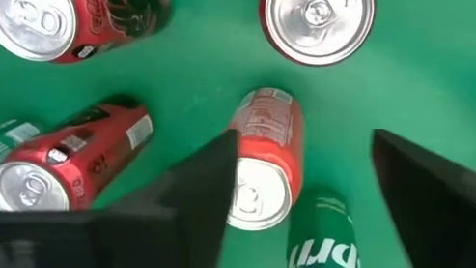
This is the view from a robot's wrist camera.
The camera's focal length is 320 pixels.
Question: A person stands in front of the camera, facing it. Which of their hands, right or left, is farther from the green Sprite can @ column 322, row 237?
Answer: right

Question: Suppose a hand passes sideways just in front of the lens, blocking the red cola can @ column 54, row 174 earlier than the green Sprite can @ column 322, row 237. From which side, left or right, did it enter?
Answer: left

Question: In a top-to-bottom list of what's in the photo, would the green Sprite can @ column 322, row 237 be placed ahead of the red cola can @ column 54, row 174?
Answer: no

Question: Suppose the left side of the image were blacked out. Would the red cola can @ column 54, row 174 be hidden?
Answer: yes

